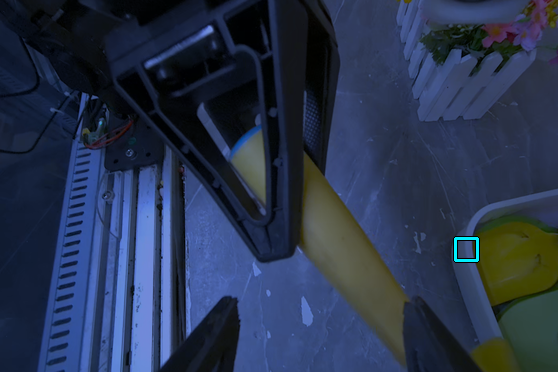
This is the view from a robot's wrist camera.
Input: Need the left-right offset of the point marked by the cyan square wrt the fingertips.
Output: 146 mm right
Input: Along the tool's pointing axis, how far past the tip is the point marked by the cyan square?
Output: about 140 mm
